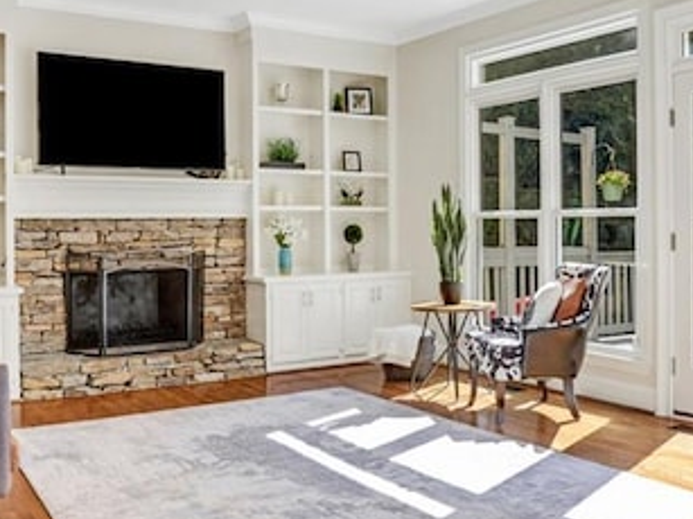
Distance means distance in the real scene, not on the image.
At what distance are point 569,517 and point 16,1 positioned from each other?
15.9 ft

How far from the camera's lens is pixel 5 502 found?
11.4ft

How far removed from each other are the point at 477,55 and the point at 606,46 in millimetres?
1226

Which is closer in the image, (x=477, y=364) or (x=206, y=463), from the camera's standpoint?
(x=206, y=463)

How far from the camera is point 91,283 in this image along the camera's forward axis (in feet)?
20.0

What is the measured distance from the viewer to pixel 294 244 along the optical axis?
6.98m

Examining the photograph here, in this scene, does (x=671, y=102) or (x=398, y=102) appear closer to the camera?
(x=671, y=102)

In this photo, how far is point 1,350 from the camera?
5425 mm

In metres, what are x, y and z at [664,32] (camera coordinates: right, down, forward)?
(1.87, -1.33, 4.67)

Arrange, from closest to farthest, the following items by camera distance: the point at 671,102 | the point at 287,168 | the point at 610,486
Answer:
the point at 610,486 < the point at 671,102 < the point at 287,168

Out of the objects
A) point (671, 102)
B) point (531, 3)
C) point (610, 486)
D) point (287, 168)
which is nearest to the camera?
point (610, 486)

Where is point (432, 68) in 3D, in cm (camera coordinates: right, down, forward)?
(72, -159, 667)

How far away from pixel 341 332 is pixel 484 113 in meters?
2.11

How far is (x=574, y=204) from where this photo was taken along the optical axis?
5495mm

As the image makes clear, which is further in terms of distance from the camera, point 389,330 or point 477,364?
point 389,330

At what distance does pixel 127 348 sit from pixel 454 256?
8.60 ft

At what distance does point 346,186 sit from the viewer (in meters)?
7.23

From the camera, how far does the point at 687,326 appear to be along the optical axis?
467 centimetres

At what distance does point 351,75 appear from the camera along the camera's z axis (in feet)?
23.4

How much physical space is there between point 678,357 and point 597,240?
3.16 ft

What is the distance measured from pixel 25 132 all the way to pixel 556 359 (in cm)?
408

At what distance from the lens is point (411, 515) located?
3.17 m

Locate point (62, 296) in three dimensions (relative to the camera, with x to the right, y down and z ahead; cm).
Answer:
(-208, 27, 604)
